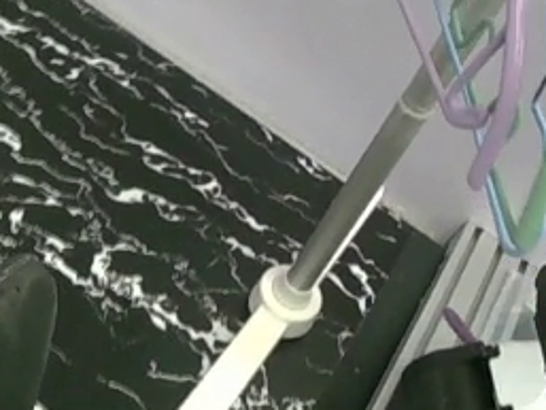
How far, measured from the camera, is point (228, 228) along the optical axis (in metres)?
0.761

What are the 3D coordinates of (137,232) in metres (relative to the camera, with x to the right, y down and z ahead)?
(-0.116, 0.023, 0.720)

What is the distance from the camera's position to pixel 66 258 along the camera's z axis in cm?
67.8

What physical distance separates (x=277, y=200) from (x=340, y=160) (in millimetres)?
106

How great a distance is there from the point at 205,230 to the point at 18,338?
2.057 ft

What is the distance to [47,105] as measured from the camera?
77.3 centimetres

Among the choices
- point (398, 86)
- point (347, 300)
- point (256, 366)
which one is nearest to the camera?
point (256, 366)

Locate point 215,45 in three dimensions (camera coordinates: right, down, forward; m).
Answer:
(-0.062, -0.176, 0.910)

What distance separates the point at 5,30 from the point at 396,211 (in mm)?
447

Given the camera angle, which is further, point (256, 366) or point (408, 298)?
point (408, 298)

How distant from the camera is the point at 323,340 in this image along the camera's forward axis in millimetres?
724

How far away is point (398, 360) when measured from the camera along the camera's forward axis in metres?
0.740

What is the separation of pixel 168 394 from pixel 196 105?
1.055 feet

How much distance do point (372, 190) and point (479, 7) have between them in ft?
0.548

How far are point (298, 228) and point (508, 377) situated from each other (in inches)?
11.59

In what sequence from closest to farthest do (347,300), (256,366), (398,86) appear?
1. (256,366)
2. (347,300)
3. (398,86)

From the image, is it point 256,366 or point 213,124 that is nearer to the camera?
point 256,366

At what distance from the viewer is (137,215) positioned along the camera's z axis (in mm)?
732

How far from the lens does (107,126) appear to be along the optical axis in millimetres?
786

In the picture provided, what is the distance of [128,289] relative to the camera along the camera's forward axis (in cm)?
68.2

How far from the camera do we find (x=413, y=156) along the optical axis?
0.872 m

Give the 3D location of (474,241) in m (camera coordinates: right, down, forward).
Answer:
(0.214, 0.038, 0.872)
